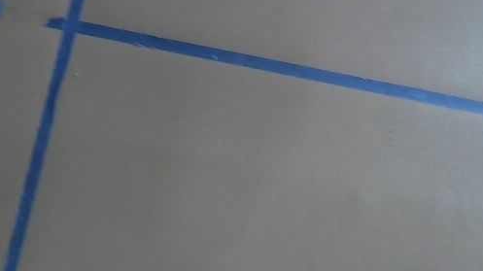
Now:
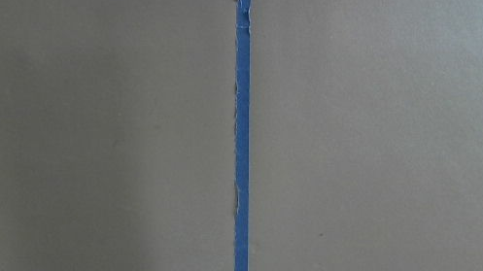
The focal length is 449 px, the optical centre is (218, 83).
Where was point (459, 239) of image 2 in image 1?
out of view
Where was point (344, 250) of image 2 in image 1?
out of view
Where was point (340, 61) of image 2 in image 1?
out of view
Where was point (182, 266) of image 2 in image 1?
out of view
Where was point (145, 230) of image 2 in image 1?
out of view
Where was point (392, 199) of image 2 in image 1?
out of view
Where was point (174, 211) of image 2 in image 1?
out of view
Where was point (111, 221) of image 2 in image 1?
out of view
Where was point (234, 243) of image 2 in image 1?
out of view
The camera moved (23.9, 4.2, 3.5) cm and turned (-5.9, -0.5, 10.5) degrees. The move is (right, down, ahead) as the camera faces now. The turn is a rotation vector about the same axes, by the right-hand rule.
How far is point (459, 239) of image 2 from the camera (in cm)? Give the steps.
In image 1: out of view, so can't triangulate
Depth ≈ 34.3 cm
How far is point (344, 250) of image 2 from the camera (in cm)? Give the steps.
In image 1: out of view, so can't triangulate
Depth ≈ 33.9 cm
